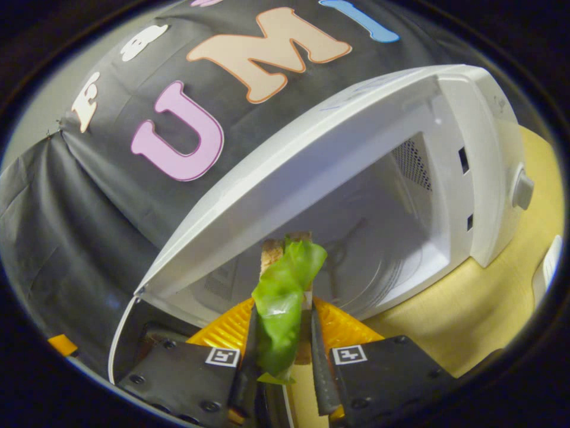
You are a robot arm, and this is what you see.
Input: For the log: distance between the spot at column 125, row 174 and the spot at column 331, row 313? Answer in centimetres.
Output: Just about 73.2 centimetres.
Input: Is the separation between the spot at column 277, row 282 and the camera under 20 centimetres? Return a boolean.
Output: True
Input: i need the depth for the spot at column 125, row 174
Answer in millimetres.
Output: Looks like 473 millimetres.
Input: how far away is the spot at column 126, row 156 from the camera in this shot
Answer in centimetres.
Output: Around 43.8 centimetres.
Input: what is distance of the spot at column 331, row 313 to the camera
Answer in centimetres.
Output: Somewhere near 10.4 centimetres.
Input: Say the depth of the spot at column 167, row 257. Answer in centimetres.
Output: About 12.6 centimetres from the camera.
